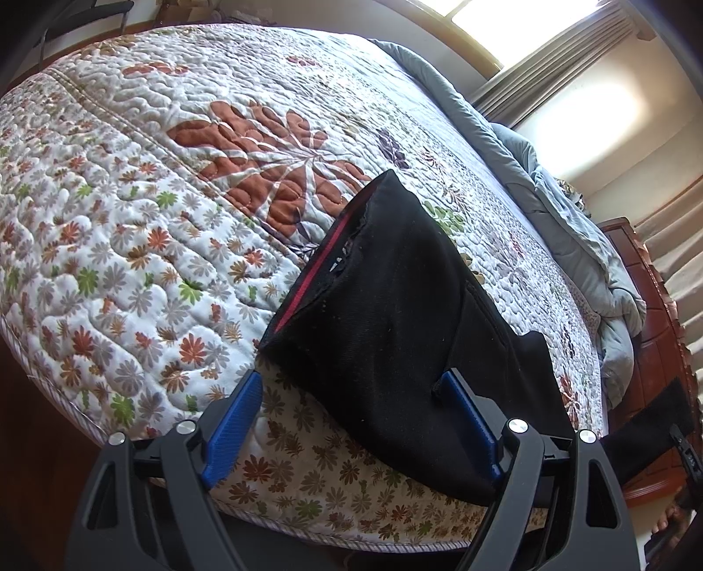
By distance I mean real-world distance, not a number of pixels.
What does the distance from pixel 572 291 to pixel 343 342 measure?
1.07 metres

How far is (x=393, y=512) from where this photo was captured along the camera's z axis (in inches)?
5.18

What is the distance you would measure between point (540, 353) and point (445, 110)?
1130mm

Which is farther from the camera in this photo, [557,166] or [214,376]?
[557,166]

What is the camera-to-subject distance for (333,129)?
26.0 centimetres

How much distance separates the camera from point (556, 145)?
4.537 ft

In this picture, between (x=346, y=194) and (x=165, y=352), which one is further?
(x=346, y=194)

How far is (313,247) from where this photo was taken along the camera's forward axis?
183 millimetres

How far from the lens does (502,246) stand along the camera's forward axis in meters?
0.43

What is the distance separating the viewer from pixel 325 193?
206mm

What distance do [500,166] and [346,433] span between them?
44.17 inches

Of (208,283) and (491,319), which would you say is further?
(491,319)

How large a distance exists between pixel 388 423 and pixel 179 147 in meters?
0.22

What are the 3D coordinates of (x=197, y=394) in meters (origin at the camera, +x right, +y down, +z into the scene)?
(-0.068, 0.042, 0.100)

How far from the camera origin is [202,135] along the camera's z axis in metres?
0.15

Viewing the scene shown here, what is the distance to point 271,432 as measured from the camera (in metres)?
0.11

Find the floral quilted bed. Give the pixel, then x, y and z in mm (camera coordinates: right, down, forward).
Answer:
[132,262], at (-110, -18, 102)

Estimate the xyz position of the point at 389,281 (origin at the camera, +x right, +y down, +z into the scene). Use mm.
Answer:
(19, -9, 134)
